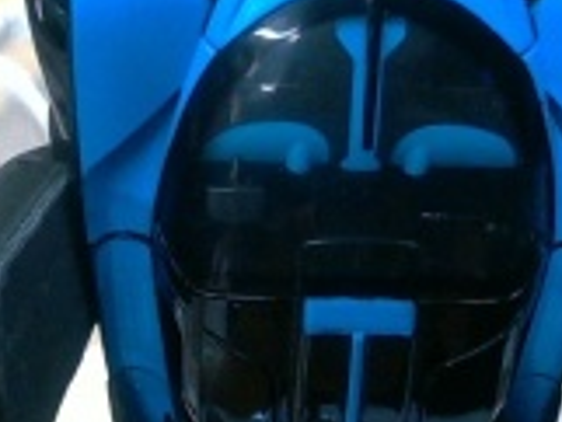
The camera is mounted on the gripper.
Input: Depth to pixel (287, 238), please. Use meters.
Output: 0.075
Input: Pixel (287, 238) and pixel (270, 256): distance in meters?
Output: 0.003
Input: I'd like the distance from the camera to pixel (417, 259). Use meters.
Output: 0.076
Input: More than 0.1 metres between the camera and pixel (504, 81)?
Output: No.
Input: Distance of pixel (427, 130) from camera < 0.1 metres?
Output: Yes.
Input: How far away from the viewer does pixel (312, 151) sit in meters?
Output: 0.071
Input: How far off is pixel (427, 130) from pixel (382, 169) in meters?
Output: 0.005
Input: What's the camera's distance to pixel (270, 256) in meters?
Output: 0.076
